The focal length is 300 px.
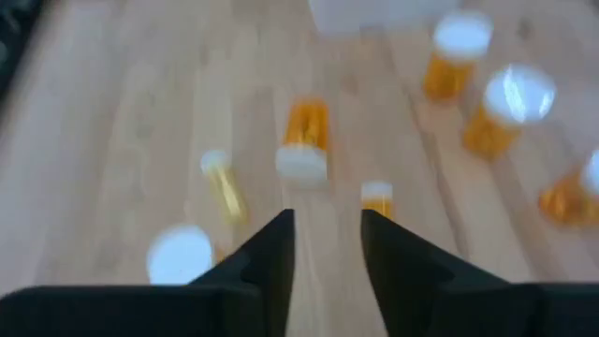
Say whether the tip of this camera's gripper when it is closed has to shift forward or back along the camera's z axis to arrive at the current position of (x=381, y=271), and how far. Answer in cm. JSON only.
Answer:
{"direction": "back", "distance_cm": 2.4}

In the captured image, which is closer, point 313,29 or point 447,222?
point 447,222

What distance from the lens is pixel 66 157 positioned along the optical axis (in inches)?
13.16

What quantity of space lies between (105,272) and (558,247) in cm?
37.9

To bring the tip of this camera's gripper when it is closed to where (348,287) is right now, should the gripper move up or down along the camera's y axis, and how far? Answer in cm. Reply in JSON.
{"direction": "down", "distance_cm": 7.3}

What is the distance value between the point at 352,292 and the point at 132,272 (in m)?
0.192

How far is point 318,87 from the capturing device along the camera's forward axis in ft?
1.097

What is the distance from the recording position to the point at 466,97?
0.305 m

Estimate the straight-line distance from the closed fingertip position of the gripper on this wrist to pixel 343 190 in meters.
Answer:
0.170

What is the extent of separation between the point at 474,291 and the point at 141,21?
0.514 meters

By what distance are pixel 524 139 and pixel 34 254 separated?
47.5 cm

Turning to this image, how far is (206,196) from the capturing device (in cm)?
29.2

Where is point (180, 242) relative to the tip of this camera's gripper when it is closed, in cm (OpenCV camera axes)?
(-9.3, 2.9, 9.5)

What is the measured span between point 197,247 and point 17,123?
34.3 cm

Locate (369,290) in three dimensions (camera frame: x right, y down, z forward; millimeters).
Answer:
(53, 94, 237)

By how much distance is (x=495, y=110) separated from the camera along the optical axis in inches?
8.74

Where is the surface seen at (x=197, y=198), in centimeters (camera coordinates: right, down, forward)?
(-10.1, 2.6, 29.2)

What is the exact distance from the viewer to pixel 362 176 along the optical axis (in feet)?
0.921

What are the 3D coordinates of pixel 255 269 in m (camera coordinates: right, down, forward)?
(-0.010, 0.021, 0.065)

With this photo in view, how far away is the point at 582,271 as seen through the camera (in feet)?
0.736

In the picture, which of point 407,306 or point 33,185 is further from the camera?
point 33,185

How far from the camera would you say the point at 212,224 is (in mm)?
278

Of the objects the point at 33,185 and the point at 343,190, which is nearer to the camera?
the point at 343,190

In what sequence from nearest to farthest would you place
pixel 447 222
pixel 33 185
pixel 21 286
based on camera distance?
pixel 447 222 → pixel 21 286 → pixel 33 185

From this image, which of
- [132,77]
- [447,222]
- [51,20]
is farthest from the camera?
[51,20]

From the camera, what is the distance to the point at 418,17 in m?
0.353

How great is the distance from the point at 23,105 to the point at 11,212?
153 millimetres
